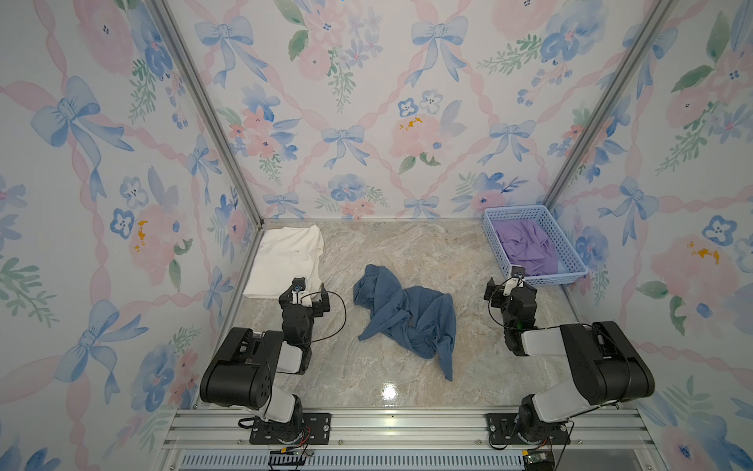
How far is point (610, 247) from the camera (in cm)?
89.5
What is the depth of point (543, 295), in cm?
101.6
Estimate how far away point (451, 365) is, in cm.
86.0
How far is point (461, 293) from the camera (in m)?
1.018
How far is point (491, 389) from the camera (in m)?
0.824
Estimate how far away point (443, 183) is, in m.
1.128
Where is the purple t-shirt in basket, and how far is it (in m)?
(522, 241), 1.133 m
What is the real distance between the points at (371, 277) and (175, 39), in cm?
83.9
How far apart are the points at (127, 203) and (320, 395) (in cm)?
64.8
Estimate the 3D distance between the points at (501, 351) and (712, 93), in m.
0.762
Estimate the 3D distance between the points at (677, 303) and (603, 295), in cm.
23.5
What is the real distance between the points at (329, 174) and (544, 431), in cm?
100.0
